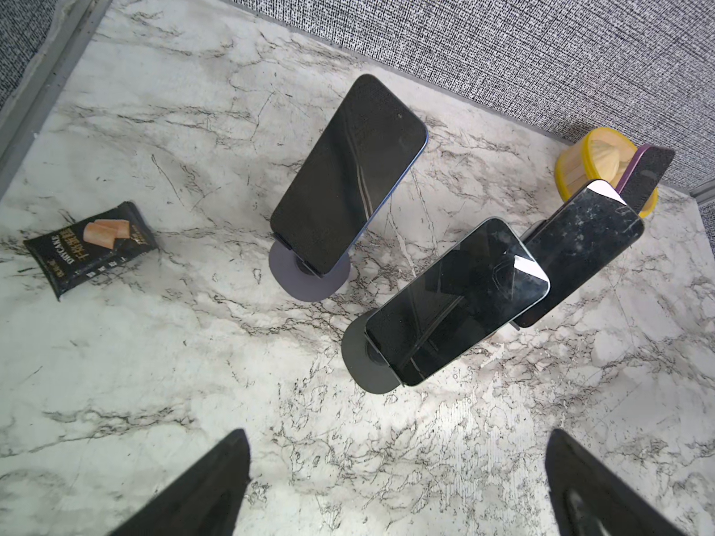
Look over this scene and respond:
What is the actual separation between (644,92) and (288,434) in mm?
730

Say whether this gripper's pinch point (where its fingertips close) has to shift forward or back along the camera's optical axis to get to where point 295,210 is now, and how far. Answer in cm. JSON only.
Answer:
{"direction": "forward", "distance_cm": 17.0}

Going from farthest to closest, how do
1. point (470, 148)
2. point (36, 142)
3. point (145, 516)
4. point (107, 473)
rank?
point (470, 148), point (36, 142), point (107, 473), point (145, 516)

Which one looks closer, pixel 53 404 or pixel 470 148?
pixel 53 404

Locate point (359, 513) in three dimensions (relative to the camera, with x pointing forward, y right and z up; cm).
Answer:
(27.5, 0.3, -21.2)

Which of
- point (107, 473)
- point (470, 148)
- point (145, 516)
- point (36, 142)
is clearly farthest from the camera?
point (470, 148)

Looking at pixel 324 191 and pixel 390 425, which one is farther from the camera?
pixel 390 425

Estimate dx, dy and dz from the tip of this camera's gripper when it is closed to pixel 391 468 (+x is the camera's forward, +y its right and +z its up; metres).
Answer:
(0.198, 0.023, -0.134)

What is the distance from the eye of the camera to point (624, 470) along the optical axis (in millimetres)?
353

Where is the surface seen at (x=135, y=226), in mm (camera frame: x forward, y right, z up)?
(291, -193, 34)

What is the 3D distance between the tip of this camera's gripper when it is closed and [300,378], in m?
0.221

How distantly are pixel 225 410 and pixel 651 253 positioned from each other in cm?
71.7

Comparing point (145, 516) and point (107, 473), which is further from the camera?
point (107, 473)

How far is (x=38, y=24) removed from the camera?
385 mm

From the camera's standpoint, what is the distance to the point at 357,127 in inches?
9.19

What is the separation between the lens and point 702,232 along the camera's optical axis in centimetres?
56.7

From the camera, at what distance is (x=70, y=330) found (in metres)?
0.272

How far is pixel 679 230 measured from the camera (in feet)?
1.803

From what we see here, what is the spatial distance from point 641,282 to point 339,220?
557 millimetres

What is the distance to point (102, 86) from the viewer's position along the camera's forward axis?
0.339 m

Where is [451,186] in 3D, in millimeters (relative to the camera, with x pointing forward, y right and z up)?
(422, 138, 109)

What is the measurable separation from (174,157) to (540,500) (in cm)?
52.9

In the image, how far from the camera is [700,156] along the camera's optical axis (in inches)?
22.00

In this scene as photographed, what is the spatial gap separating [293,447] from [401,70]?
1.712 feet

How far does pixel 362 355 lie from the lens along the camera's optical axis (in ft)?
1.036

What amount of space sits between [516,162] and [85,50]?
21.89 inches

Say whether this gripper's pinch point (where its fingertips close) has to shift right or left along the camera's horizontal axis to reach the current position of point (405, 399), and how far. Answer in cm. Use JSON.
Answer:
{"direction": "right", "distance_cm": 4.1}
